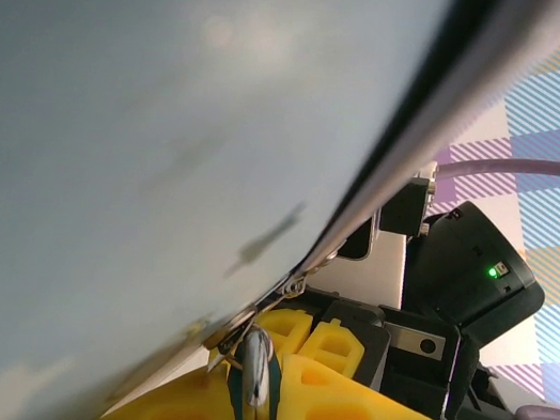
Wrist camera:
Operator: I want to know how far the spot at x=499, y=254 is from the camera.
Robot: Maybe 22.4 centimetres.
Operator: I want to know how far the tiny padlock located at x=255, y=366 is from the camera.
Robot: Maybe 7.3 centimetres.
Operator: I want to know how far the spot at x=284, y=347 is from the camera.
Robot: Maybe 14.1 centimetres.
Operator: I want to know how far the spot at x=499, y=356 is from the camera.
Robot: Maybe 66.1 centimetres.
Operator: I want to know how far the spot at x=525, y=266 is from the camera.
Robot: Maybe 22.3 centimetres.
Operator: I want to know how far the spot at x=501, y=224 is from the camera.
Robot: Maybe 66.8 centimetres.
